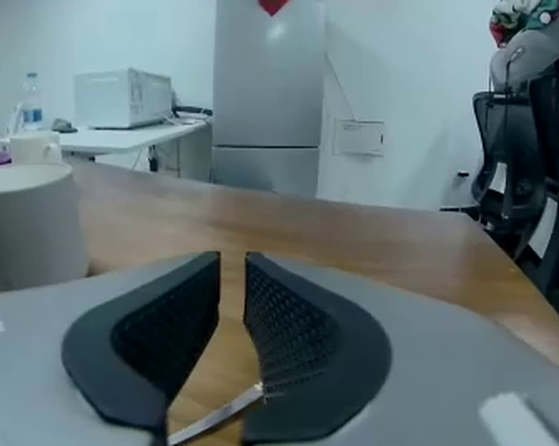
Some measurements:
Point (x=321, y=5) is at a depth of 86.6 centimeters.
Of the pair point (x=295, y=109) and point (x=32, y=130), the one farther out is point (x=295, y=109).
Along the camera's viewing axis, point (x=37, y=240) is 12.0 centimeters out.
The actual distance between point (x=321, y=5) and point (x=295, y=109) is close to 51.5 centimeters.
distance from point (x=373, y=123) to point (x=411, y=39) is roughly 60.1 centimeters
